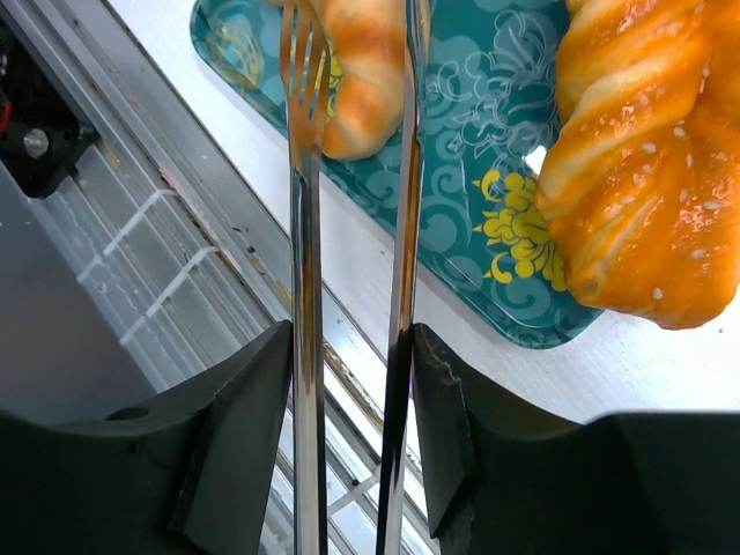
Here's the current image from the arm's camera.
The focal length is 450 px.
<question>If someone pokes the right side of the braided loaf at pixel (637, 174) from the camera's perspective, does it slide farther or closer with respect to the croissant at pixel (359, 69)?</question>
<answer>closer</answer>
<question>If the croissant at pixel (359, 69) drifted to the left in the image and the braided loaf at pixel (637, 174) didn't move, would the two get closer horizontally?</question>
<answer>no</answer>
